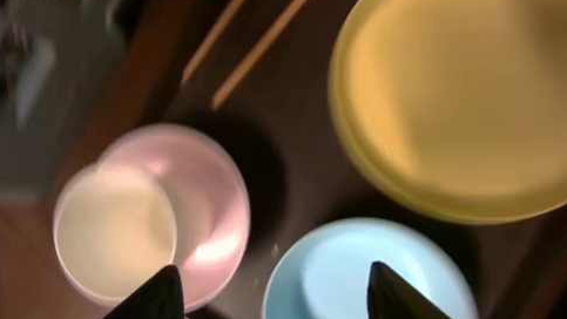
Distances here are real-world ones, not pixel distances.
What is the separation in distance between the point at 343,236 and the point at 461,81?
134 mm

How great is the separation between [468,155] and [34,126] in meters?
0.310

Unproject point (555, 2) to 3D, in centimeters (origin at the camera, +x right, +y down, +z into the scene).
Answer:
(17.7, -10.2, 25.3)

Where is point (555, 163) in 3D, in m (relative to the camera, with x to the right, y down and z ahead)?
(0.174, 0.003, 0.249)

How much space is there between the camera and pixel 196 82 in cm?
29.9

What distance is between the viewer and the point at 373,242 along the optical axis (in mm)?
261

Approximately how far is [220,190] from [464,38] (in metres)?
0.198

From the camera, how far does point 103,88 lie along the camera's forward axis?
311 mm

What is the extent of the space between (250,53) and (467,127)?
6.50 inches

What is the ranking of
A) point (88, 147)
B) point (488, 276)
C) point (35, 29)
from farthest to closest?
point (88, 147)
point (488, 276)
point (35, 29)

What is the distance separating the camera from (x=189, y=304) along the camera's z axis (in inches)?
9.18

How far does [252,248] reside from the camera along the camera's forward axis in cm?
28.3

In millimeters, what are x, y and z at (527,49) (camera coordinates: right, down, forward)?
(164, -74, 260)

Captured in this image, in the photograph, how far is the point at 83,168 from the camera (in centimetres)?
31.1

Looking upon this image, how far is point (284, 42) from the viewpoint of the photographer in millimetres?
290

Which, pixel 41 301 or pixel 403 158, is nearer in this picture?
pixel 403 158

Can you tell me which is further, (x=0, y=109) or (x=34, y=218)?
(x=34, y=218)

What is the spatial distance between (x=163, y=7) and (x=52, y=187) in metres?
0.179

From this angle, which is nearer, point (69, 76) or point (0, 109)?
point (0, 109)

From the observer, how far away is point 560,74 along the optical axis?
0.838 ft

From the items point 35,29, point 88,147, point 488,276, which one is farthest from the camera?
point 88,147

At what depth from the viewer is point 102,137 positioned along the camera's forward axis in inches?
12.21

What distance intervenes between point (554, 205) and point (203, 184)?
225 mm
